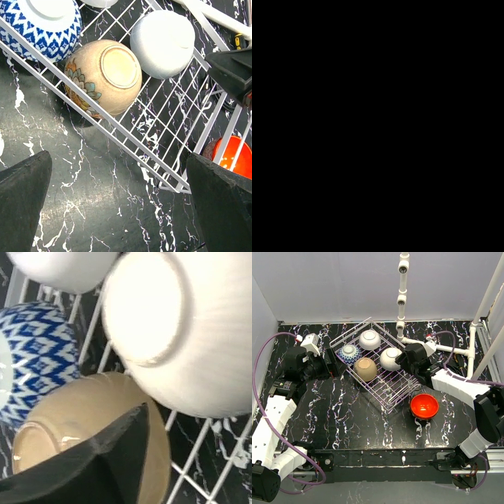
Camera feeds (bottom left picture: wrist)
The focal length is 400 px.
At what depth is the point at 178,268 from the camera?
177 mm

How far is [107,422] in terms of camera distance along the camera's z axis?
0.262m

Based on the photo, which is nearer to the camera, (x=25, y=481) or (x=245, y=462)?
(x=25, y=481)

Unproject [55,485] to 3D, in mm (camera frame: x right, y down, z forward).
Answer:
(-13, 20, 82)

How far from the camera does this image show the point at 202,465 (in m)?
0.308

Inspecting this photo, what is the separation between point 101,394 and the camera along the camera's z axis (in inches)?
10.79

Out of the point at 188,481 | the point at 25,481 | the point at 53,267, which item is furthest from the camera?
the point at 188,481

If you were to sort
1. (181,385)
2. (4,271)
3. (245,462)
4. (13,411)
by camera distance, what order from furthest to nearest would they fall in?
(4,271) > (13,411) > (245,462) > (181,385)

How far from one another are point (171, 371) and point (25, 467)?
14.5 centimetres

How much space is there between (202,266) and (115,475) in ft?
0.348

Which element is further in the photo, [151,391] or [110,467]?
[151,391]

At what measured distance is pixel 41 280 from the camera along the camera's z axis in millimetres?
319

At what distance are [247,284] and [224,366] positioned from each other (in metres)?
0.037

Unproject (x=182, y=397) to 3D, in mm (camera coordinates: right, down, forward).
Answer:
(27, 9, 191)

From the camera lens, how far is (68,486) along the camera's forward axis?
0.266 feet

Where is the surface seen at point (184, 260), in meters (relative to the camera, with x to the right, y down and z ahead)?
(0.026, -0.052, 0.177)

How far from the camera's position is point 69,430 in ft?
0.847

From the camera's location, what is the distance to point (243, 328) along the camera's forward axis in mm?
169

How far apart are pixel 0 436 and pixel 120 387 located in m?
0.328

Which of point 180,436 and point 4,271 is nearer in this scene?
point 180,436

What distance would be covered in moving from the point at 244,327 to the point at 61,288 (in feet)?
0.634

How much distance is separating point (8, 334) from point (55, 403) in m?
0.091

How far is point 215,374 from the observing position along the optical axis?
0.582ft
